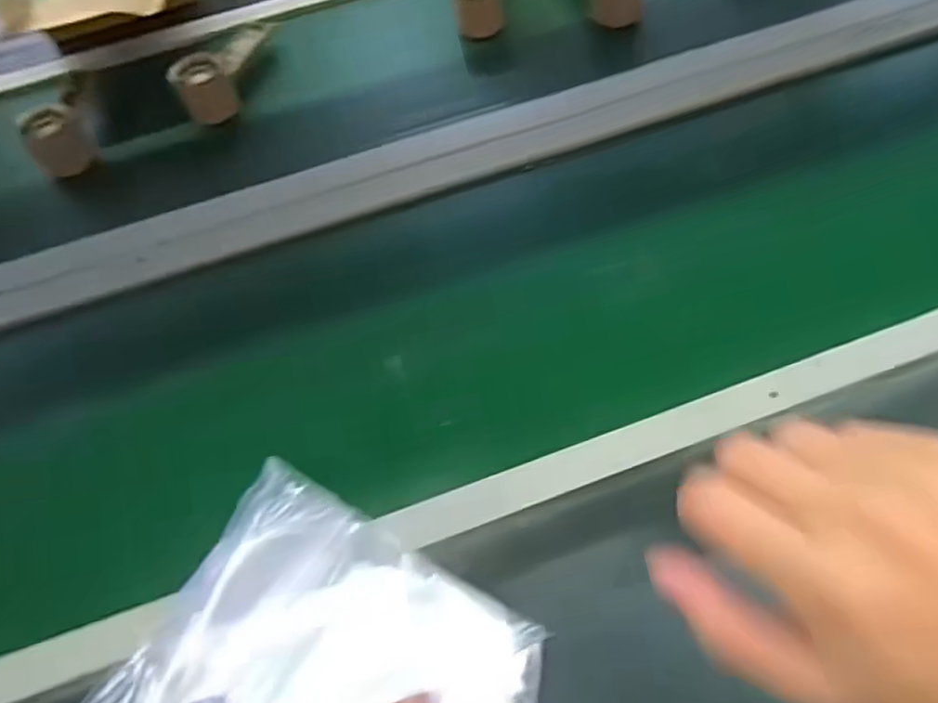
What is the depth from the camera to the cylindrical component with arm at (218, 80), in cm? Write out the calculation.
Edges: (166, 80), (273, 27)
Actual span across the line of sight ≈ 14.1 cm
Span in the image = √((273 − 166)² + (80 − 27)²) = 119 px
Focal length ≈ 670 px
Distance from the camera = focal length × actual span / span in the image = 670 × 14.1 / 119 = 79.4 cm
